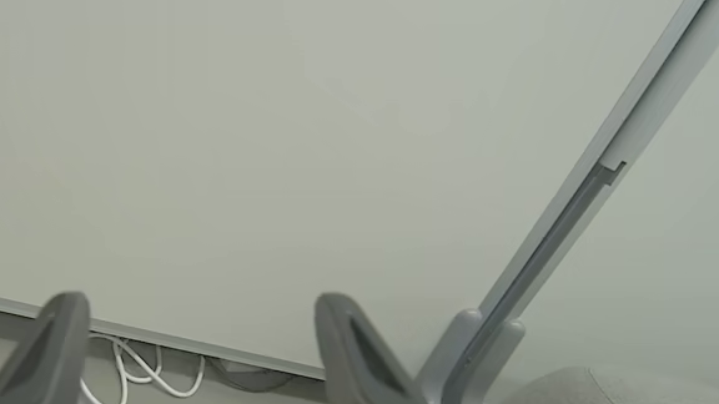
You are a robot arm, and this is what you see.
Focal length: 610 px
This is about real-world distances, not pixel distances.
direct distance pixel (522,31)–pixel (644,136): 24 centimetres
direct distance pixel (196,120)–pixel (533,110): 41 centimetres
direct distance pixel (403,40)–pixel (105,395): 57 centimetres
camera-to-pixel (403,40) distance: 72 centimetres
